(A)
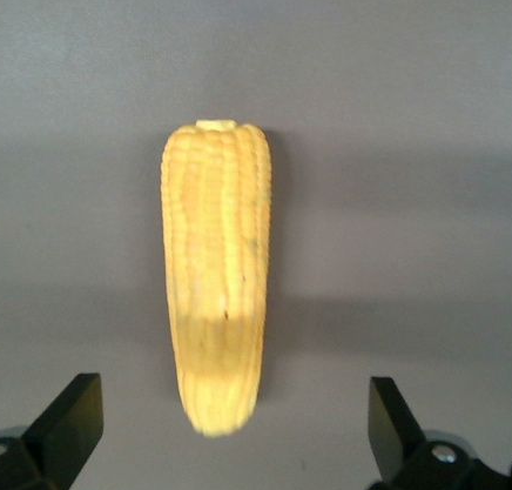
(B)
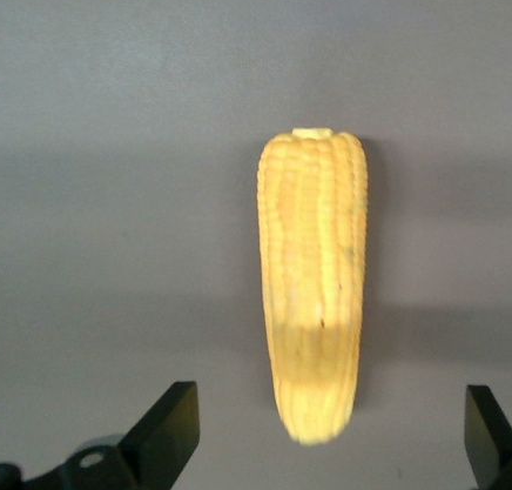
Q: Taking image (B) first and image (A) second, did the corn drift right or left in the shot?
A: left
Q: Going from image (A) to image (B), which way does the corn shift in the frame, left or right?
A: right
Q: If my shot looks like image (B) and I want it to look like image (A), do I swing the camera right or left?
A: right
